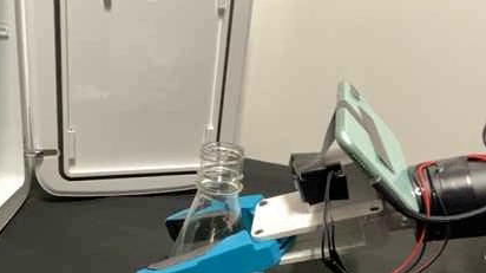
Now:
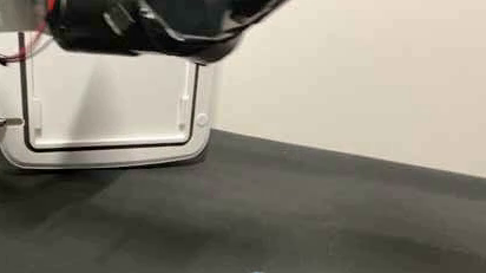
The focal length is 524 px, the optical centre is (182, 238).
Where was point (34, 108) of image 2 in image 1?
[69, 138]
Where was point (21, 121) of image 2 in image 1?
[56, 151]
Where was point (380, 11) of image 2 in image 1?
[401, 41]
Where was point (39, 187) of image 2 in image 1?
[72, 213]
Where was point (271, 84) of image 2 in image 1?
[294, 112]
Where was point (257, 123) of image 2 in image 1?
[281, 149]
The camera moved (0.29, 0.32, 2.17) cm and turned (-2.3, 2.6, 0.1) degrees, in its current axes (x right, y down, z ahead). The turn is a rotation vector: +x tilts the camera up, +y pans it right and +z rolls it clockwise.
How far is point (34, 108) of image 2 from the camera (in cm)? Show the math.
In image 1: (69, 138)
Lens distortion: small
Without the rotation = (69, 138) rotated by (2.3, -2.6, -0.1) degrees = (43, 115)
Disparity in x = 43 − 34 = 9 px, too small to triangulate
Estimated depth ≈ 56.0 cm
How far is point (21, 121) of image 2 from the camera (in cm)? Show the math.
In image 1: (56, 151)
Lens distortion: small
Without the rotation = (56, 151) rotated by (2.3, -2.6, -0.1) degrees = (29, 128)
Disparity in x = 29 − 21 = 8 px, too small to triangulate
Estimated depth ≈ 55.6 cm
